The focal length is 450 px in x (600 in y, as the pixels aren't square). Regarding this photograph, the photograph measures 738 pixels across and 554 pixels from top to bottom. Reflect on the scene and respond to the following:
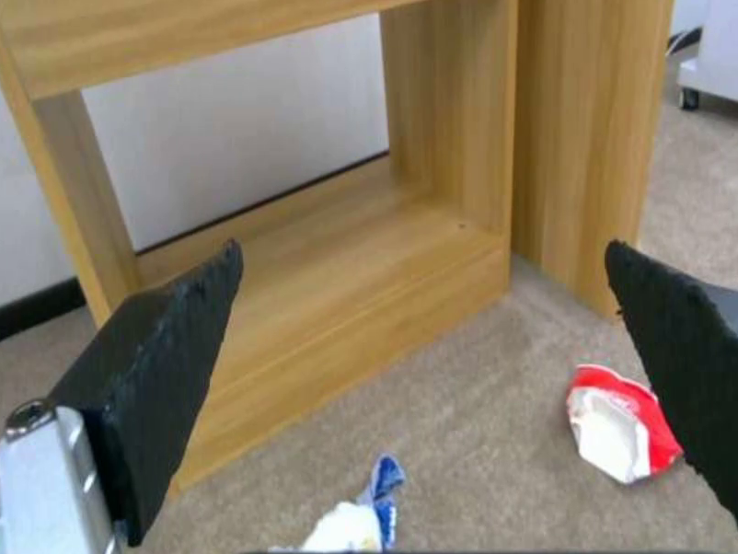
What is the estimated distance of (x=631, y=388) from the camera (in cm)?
55.7

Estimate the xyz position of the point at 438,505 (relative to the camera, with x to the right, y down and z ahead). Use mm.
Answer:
(85, 207, 539)

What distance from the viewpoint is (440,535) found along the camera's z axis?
20.24 inches

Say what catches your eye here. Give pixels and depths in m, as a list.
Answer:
- paper (353,523): 0.483 m
- cup (624,421): 0.512 m

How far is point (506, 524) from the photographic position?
509mm

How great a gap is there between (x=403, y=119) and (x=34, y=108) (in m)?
0.648

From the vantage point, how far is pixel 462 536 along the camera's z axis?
1.672 ft

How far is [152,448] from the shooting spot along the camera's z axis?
0.081 m

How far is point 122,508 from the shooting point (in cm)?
7.6

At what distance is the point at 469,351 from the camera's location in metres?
0.700

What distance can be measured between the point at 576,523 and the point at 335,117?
82.6 cm

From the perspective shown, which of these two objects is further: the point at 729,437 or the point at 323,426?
the point at 323,426

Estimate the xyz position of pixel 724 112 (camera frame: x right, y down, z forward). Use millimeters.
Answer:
(994, -344, 1167)

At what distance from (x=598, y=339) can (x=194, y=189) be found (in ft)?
2.707

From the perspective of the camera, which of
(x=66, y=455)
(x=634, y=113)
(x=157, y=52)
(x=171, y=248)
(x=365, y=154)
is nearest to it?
(x=66, y=455)

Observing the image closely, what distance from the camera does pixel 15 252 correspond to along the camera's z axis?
869 mm

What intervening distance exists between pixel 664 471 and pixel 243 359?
54.8 cm

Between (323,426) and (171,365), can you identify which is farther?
(323,426)
